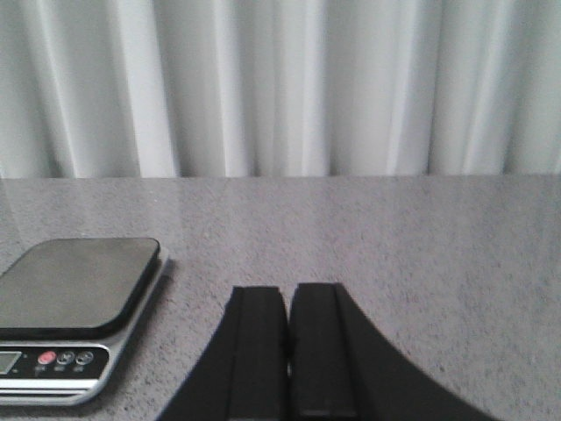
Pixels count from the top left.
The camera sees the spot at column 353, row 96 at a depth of 0.70 metres.
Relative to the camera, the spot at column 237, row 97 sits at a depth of 0.68 metres.
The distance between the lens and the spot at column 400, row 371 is 0.07 metres.
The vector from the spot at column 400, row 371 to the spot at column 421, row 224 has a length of 0.51 metres.
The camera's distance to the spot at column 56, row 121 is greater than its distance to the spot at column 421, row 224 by 0.19 metres.
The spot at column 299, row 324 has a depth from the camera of 0.09 metres.
